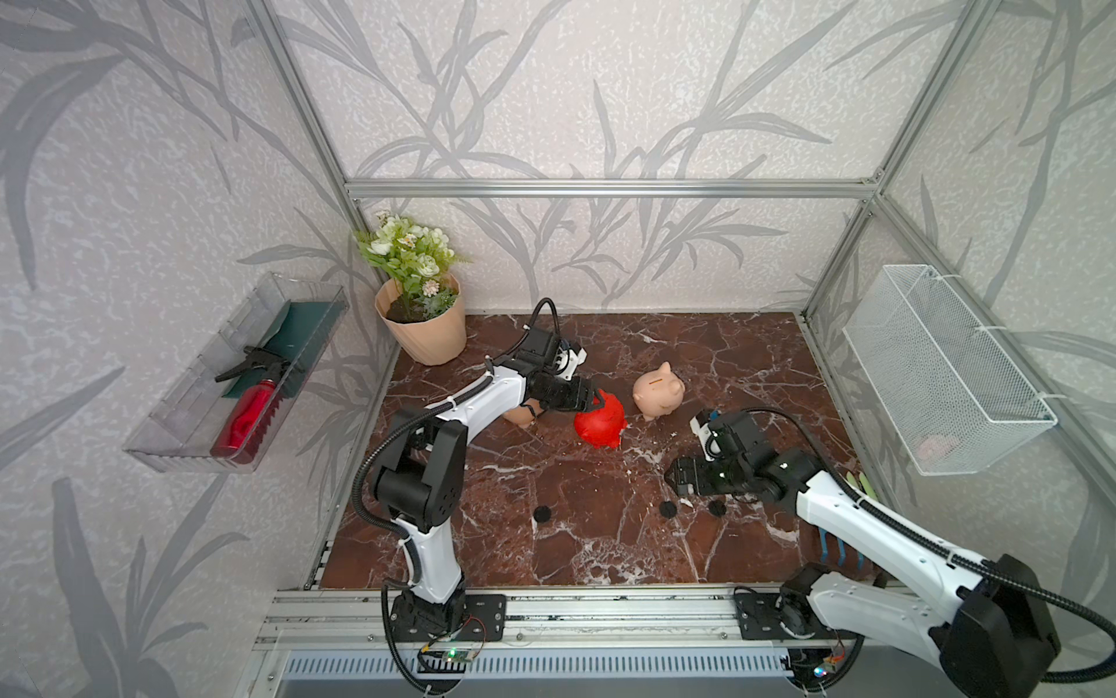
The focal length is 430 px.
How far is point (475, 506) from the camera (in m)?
0.88
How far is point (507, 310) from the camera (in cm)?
126.6
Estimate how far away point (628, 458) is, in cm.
94.7
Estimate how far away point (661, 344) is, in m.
1.16
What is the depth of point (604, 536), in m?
0.85
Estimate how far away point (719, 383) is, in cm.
107.9
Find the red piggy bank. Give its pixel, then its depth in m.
(601, 426), 0.903 m
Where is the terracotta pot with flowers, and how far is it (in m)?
(423, 303), 1.009 m
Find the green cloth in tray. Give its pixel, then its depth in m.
(299, 334), 0.761 m
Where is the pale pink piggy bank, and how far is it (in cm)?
(656, 393), 95.8 cm
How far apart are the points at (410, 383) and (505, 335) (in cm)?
27.4
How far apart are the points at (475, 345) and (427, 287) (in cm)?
21.0
